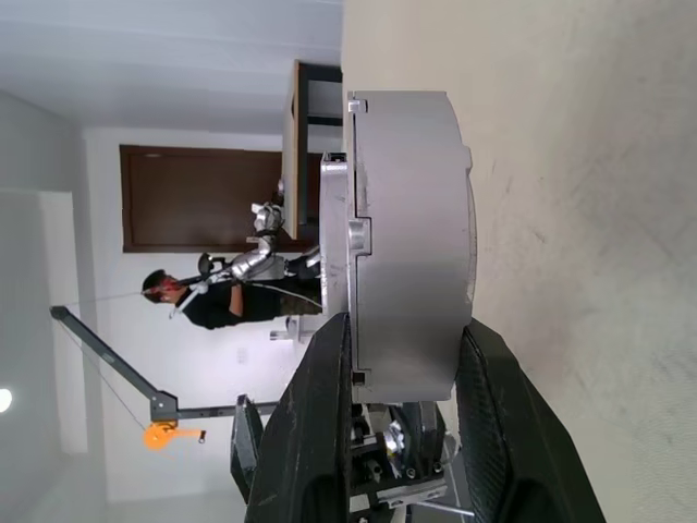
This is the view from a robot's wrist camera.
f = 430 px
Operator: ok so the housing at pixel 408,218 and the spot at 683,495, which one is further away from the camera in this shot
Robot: Looks like the spot at 683,495.
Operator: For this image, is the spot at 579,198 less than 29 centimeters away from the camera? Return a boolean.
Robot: true
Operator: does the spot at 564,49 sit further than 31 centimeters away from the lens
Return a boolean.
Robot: false
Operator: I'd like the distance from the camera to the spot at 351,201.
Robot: Roughly 8.5 centimeters.
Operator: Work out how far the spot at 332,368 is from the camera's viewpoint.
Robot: Maybe 7.6 centimeters.
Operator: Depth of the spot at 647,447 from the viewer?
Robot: The spot at 647,447 sits about 14.6 centimeters away.
